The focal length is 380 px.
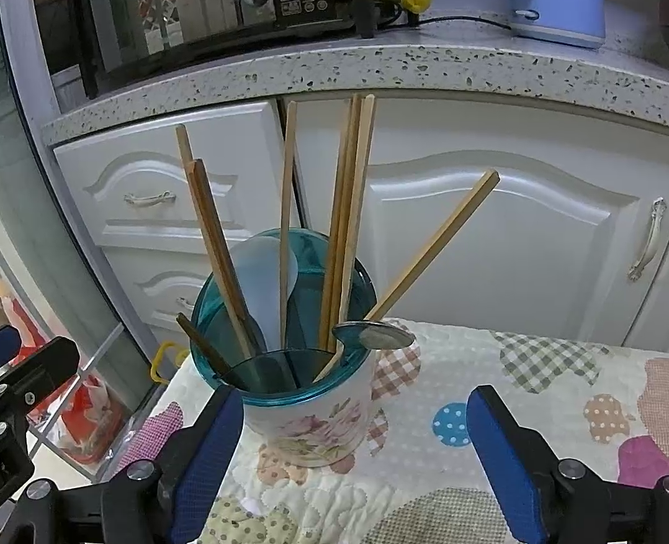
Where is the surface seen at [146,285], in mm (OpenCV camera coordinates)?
(-361, 22, 672)

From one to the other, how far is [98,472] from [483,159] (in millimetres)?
1002

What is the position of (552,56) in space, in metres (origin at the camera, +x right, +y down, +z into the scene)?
(0.176, -0.181, 0.241)

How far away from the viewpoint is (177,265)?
59.4cm

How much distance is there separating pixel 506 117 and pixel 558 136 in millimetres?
53

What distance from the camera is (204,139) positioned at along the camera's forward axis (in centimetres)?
40.9

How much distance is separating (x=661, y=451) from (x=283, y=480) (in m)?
0.325

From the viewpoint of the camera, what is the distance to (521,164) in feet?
1.088

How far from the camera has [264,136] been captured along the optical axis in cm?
38.4

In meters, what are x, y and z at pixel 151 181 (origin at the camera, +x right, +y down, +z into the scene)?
(-0.255, -0.128, 0.480)

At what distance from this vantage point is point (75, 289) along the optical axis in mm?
655

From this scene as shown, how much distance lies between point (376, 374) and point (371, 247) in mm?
175

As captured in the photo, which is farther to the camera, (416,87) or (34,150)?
(34,150)

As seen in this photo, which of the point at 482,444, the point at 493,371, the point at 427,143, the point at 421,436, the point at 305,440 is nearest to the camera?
the point at 482,444

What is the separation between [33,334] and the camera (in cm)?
76.5

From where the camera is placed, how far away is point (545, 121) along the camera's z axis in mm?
293

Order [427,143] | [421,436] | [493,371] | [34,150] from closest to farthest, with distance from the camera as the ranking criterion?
1. [421,436]
2. [493,371]
3. [427,143]
4. [34,150]

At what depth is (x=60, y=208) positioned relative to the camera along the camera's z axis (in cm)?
58.7

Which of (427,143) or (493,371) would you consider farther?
(427,143)

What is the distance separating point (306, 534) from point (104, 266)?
668 mm

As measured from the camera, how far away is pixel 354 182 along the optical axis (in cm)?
22.7

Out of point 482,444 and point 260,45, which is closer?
point 482,444

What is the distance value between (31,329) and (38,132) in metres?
0.537
